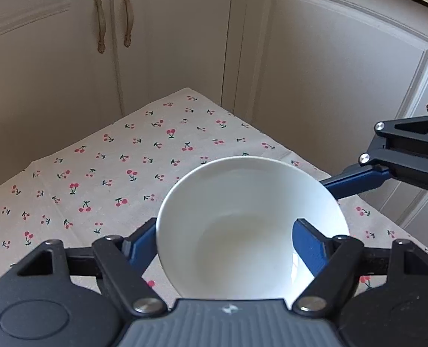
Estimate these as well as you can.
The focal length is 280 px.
Could you tell me how far apart the white bowl @ x=252, y=228 and the cherry-print tabletop @ x=102, y=175 really are (cm)? Number only.
21.3
Along the viewing direction, how far away is the white bowl @ x=252, y=228 (cm)? Number only.
18.2
If I'm looking through this camera, how far away is the cherry-print tabletop @ x=102, y=175 (cm)? Number only.
31.8
How long would a straight line from point x=267, y=71 to point x=57, y=254 be (cm)? Number only.
78.4
how far away is point x=126, y=161 from the camera in this shot
(in cm) Number only.
33.6
What's the distance to point x=113, y=134 from the camera position (cm)? Number only.
36.5
More than 60 centimeters between the camera and point x=37, y=176?
no
For point x=267, y=71 and point x=57, y=254, which is farther from the camera?
point x=267, y=71
